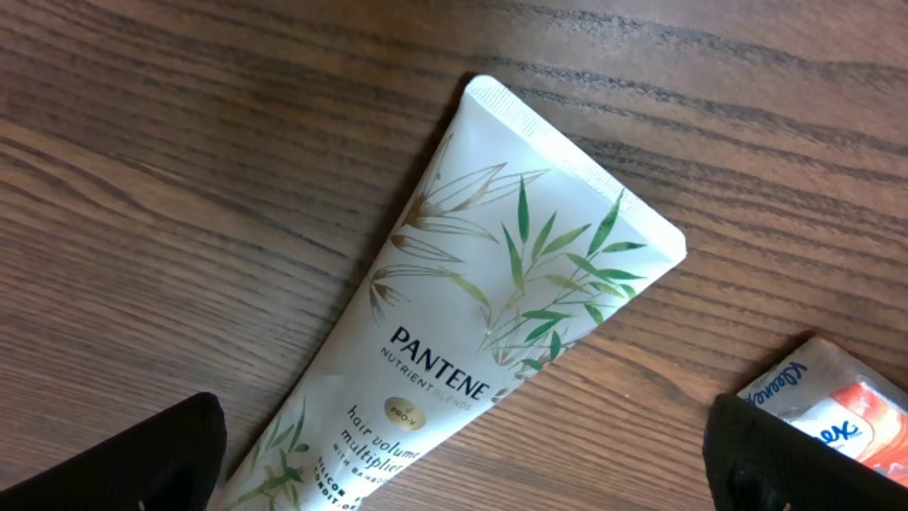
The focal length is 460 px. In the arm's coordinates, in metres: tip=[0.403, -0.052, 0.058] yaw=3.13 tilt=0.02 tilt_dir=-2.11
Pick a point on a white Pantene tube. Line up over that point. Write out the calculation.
White Pantene tube: pixel (528, 246)
Going straight down, the gripper lands at: (451, 331)
Error right in the image ≈ 0.021 m
Error up in the image ≈ 0.020 m
Image right, in the arm's axes = (cos(yaw), sin(yaw)) = (cos(3.13), sin(3.13)) = (-1.000, 0.012)
Image up, in the arm's axes = (-sin(yaw), cos(yaw)) = (-0.012, -1.000)
Move = error right · image right + error up · image up = 0.021 · (-1.000, 0.012) + 0.020 · (-0.012, -1.000) = (-0.021, -0.020) m
New position = tip + move = (0.403, -0.052) + (-0.021, -0.020) = (0.382, -0.072) m
Distance to move = √((-0.021)² + (-0.020)²) = 0.029 m
Lined up before moving (within 0.02 m)? 0.029 ≥ 0.02, so no
